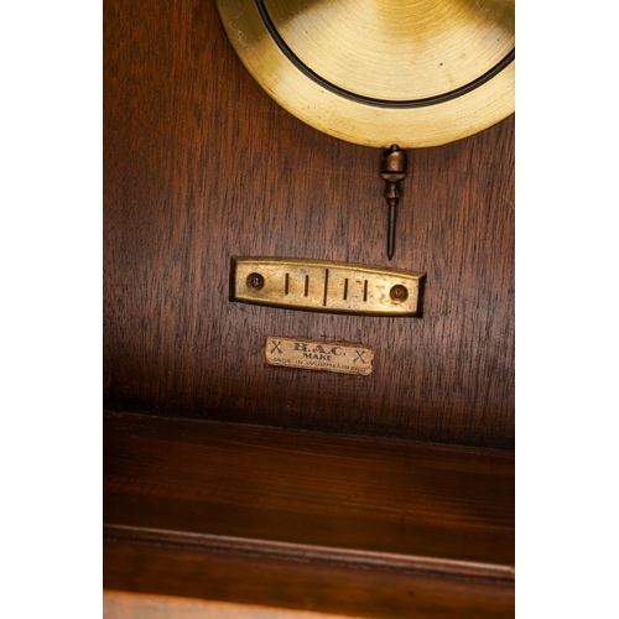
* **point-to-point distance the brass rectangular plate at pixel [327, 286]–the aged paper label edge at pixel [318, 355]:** 2.2 cm
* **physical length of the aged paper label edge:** 3.3 cm
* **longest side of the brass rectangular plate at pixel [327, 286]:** 5.8 cm
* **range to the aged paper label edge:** 31.8 cm
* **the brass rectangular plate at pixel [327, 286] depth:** 31.4 cm
